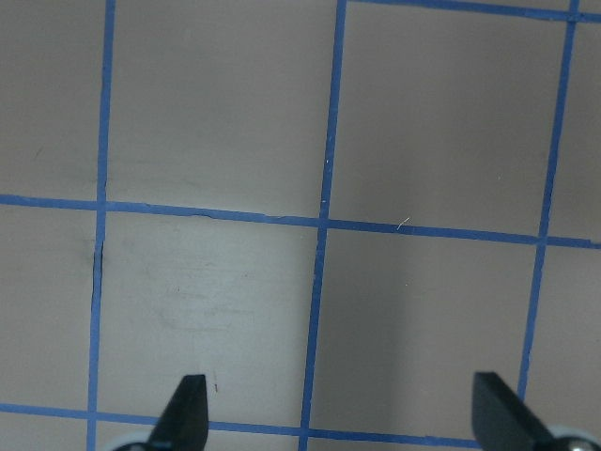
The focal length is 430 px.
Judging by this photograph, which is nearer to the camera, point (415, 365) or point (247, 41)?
point (247, 41)

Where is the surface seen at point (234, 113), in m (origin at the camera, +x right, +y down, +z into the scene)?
(-0.075, -0.119, 0.464)

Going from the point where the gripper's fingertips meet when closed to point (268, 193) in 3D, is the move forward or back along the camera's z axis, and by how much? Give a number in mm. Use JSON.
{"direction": "forward", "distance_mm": 311}

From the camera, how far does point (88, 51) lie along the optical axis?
0.457 meters

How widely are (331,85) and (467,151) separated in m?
0.163

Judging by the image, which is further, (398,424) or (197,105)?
(398,424)

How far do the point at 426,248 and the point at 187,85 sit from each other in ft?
1.026

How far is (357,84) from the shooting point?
462 mm

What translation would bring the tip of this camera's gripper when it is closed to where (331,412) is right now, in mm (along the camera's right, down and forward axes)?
(19, 154, 332)

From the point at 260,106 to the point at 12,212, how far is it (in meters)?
0.294

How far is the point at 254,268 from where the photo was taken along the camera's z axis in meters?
0.478

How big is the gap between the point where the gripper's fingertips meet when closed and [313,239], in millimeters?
318

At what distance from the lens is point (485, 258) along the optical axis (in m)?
0.479

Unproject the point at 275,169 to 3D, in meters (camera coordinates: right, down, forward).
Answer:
(-0.031, -0.060, 0.470)

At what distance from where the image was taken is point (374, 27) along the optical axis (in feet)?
1.501

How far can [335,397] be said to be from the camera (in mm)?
491

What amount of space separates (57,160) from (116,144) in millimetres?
67

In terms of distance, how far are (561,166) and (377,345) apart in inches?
11.00

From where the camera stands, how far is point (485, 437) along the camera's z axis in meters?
0.136

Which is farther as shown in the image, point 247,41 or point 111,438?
point 111,438

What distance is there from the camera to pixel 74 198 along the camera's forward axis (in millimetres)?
471

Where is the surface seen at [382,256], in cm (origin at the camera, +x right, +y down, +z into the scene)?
(8.6, 3.4, 47.8)

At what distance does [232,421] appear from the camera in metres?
0.493

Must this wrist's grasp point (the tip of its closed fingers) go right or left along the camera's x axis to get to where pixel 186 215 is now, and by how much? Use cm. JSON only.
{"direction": "left", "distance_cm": 14.1}

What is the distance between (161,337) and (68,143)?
23.4 cm
